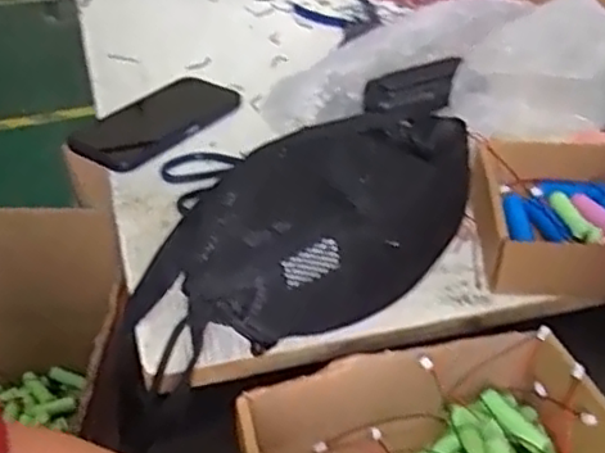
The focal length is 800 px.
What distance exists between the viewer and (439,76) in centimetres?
71.9

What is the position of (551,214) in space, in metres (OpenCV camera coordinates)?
(0.201, -0.009, 0.634)

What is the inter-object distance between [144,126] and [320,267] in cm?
33.1

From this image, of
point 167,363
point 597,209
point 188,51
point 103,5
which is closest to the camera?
point 167,363

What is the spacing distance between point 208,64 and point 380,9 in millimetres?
278

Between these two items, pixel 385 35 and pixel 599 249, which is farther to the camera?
pixel 385 35

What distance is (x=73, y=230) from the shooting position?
2.863 ft

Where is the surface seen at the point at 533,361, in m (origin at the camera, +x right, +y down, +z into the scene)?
(0.147, 0.086, 0.498)

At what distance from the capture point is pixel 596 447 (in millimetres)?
451

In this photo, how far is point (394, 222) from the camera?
1.777 ft

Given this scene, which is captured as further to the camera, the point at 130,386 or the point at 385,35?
the point at 385,35

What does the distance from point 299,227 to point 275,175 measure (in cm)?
5.1

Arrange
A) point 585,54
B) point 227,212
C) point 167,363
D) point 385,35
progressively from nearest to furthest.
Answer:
point 167,363 < point 227,212 < point 585,54 < point 385,35

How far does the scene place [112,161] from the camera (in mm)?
715

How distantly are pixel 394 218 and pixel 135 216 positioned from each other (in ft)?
0.747

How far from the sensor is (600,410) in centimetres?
45.2

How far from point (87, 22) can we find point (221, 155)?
0.371 m

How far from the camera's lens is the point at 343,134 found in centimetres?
59.2

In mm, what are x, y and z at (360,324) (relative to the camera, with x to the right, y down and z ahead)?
(40, 67, 544)

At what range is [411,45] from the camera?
811 mm

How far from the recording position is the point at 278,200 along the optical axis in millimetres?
559

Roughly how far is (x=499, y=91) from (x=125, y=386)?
386mm

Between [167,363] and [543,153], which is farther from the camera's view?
[543,153]
